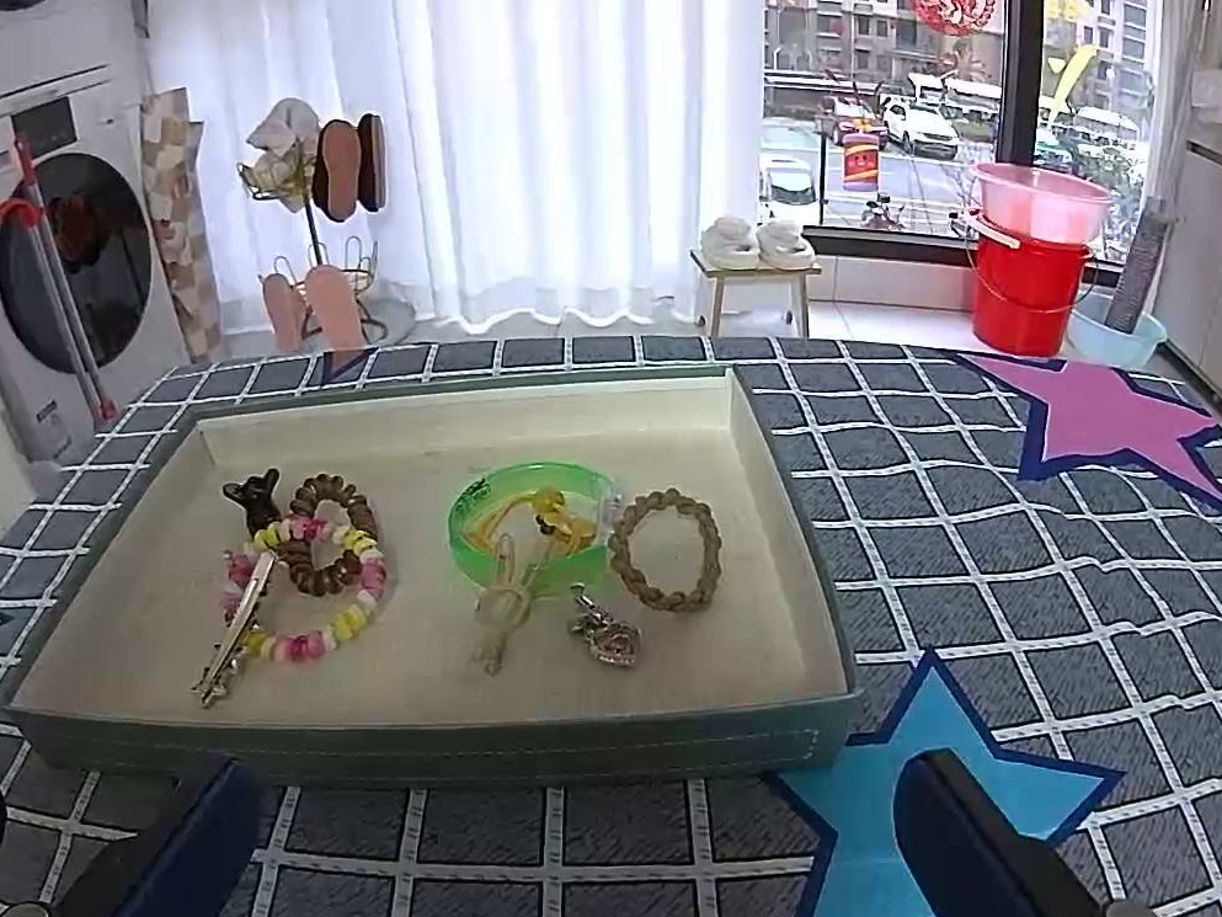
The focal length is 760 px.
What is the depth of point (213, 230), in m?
1.802
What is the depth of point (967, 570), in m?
0.288
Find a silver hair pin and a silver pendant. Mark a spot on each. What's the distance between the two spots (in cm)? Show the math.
Silver hair pin: pixel (235, 634), depth ≈ 26.2 cm
Silver pendant: pixel (611, 640), depth ≈ 26.5 cm
Gap across the image ≈ 13.9 cm
Depth gap = 26.5 − 26.2 = 0.3 cm
Distance = √(gap across the image² + depth gap²) = √(13.9² + 0.3²) = 13.9 cm
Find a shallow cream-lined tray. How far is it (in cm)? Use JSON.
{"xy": [423, 745], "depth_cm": 20.9}
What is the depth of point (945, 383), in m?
0.411
